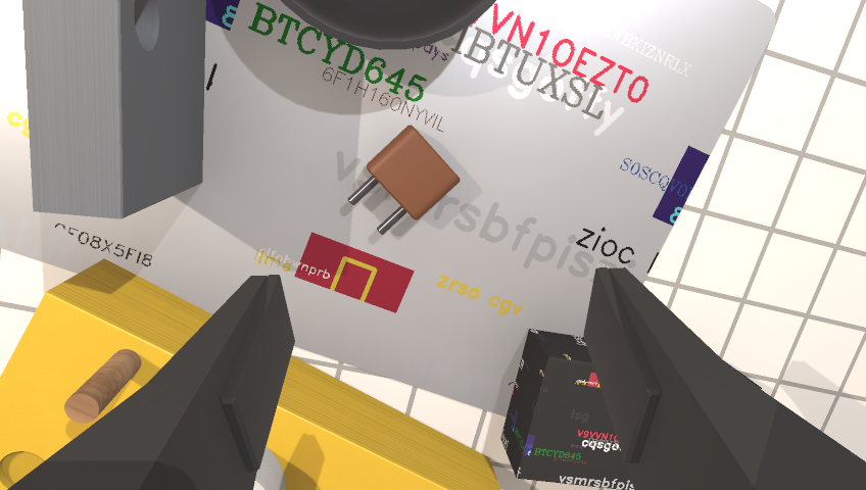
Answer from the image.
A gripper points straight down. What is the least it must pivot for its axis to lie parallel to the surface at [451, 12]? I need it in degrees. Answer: 30
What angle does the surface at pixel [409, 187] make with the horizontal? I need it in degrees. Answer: 0
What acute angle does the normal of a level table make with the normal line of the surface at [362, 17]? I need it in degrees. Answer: 46
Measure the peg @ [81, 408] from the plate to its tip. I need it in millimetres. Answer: 35
